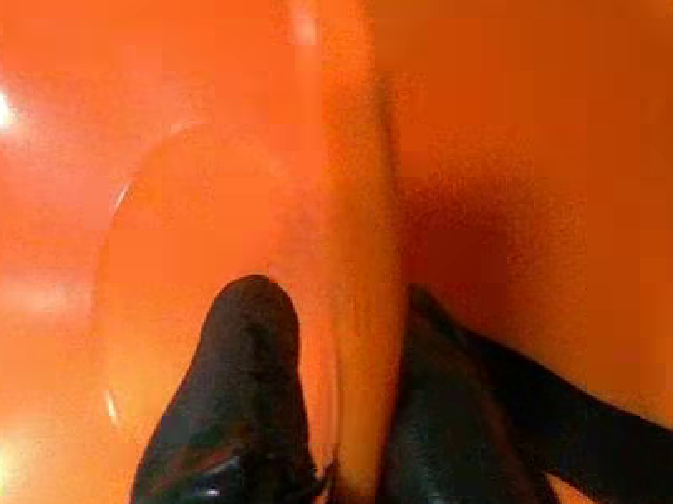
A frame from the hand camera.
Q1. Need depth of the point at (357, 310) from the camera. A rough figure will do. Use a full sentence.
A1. The point at (357, 310) lies at roughly 7 centimeters from the camera.

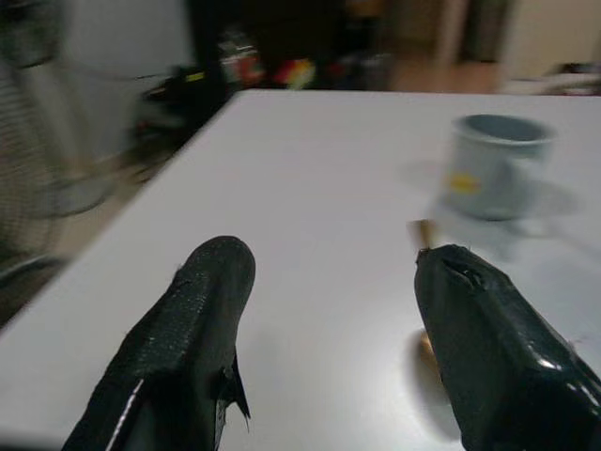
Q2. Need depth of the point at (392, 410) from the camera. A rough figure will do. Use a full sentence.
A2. The point at (392, 410) lies at roughly 21 centimeters from the camera.

